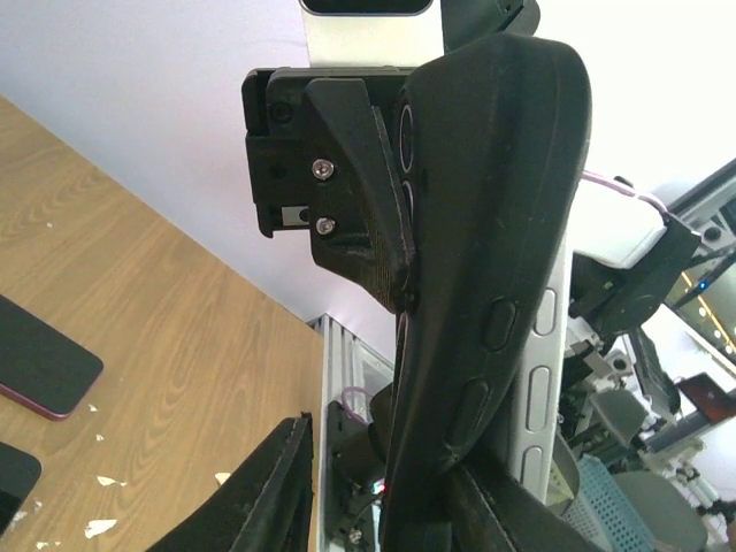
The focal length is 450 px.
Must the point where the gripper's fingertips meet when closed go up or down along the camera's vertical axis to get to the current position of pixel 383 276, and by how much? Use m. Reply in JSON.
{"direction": "up", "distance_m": 0.035}

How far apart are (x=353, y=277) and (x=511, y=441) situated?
0.08 metres

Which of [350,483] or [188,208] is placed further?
[188,208]

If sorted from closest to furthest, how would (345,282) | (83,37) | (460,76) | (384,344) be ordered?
(460,76)
(83,37)
(345,282)
(384,344)

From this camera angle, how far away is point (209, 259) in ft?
2.17

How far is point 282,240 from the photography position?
74.1 centimetres

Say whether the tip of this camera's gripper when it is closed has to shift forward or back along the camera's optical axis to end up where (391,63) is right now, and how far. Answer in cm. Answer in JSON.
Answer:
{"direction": "forward", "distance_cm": 6.9}

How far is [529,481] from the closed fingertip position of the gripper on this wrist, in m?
0.03

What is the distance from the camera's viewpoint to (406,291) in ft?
0.33

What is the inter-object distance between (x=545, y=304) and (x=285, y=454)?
47 mm

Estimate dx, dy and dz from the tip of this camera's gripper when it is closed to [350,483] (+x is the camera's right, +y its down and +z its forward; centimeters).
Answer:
(-2.0, 20.8, 44.1)

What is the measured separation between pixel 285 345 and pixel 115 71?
1.436 feet

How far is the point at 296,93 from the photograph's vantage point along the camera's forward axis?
147 millimetres

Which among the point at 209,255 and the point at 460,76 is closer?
the point at 460,76

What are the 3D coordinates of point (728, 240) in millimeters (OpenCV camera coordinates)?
(578, -64, 712)

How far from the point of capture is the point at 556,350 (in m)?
0.07

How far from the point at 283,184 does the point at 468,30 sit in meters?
0.12

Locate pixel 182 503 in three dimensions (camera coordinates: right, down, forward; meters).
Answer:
(-0.156, 0.189, 0.380)

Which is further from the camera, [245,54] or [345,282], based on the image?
[345,282]

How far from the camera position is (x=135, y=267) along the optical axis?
0.53 m

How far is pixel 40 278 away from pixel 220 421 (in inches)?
8.67

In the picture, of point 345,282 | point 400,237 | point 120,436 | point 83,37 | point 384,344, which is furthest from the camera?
point 384,344

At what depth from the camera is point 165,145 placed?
2.126ft

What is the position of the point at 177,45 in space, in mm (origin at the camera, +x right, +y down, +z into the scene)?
(-248, -309, 587)

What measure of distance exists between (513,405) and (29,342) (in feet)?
1.37

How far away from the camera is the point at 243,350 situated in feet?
1.90

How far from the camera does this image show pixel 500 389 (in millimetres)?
69
